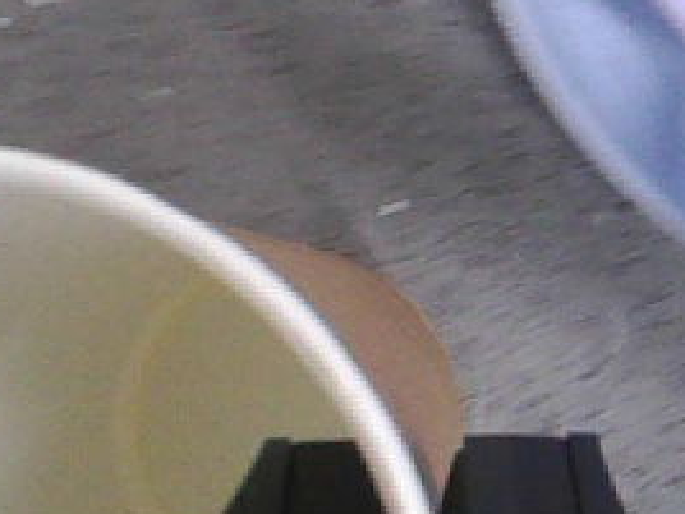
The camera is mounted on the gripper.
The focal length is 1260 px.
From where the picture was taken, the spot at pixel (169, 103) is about 28.7 cm away.
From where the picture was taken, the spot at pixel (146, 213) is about 10.0 cm away.
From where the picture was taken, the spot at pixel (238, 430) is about 19.2 cm away.
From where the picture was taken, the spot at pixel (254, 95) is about 28.3 cm away.
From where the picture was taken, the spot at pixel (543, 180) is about 27.0 cm away.
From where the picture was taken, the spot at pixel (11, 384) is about 17.7 cm away.
